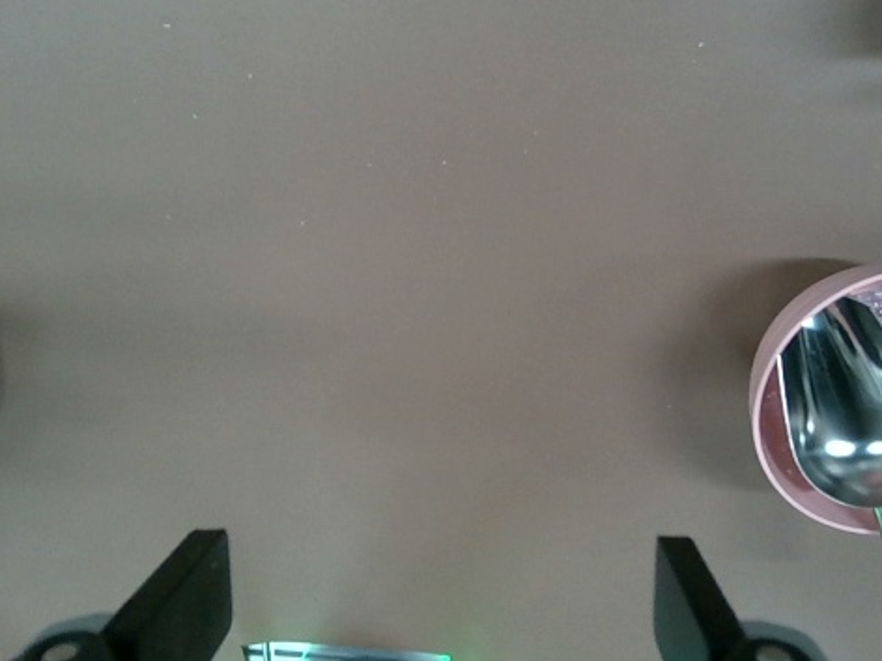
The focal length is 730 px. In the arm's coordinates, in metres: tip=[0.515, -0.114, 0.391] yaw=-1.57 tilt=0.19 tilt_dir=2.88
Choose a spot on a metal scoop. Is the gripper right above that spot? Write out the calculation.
Metal scoop: at (862, 424)
Where the gripper would land: (502, 211)
Offset right in the image ≈ 0.252 m
Offset up in the image ≈ -0.135 m
Image right, in the arm's axes = (cos(yaw), sin(yaw)) = (cos(-1.57), sin(-1.57)) = (0.001, -1.000)
Image up, in the arm's axes = (-sin(yaw), cos(yaw)) = (1.000, 0.001)
Move = offset right * image right + offset up * image up = 0.252 * (0.001, -1.000) + (-0.135) * (1.000, 0.001) = (-0.135, -0.252) m
Target = tip + move = (0.515, -0.114) + (-0.135, -0.252) = (0.380, -0.366) m
Distance to move = sqrt((-0.135)^2 + (-0.252)^2) = 0.286 m
Lined up (within 0.02 m)? 0.286 >= 0.02, so no
